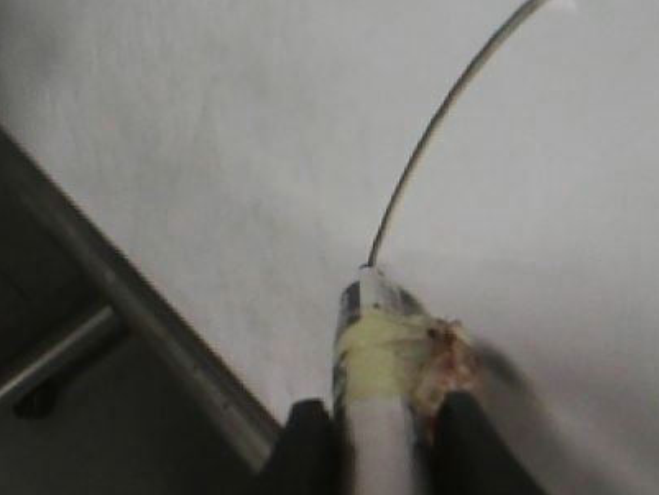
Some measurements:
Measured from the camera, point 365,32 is 0.206 meters away.
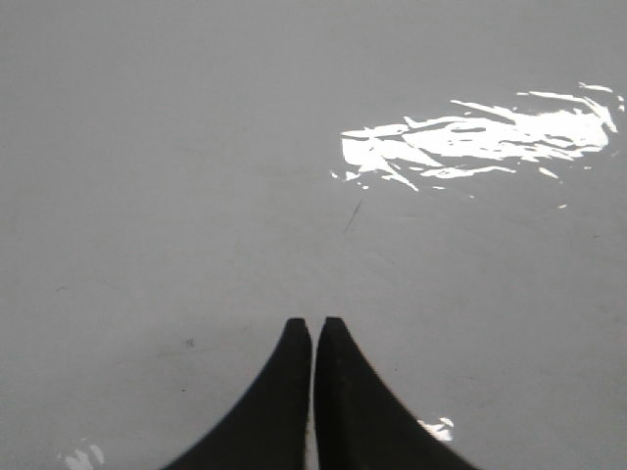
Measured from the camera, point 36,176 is 0.225 meters away.
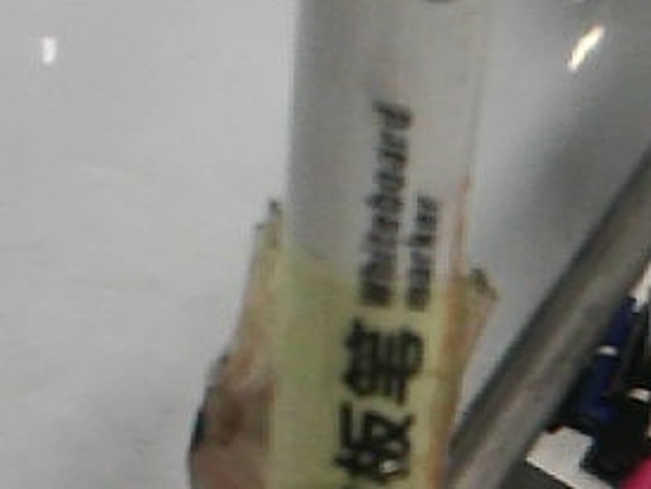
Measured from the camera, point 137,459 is 0.210 meters away.
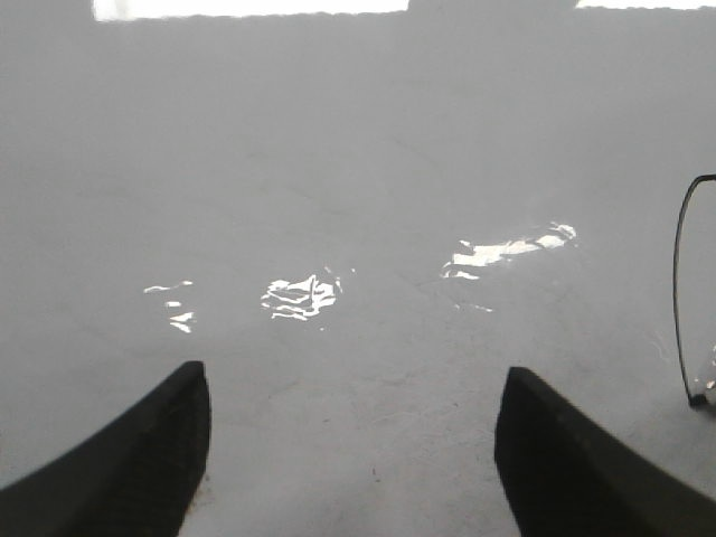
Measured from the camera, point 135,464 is 0.076 meters away.
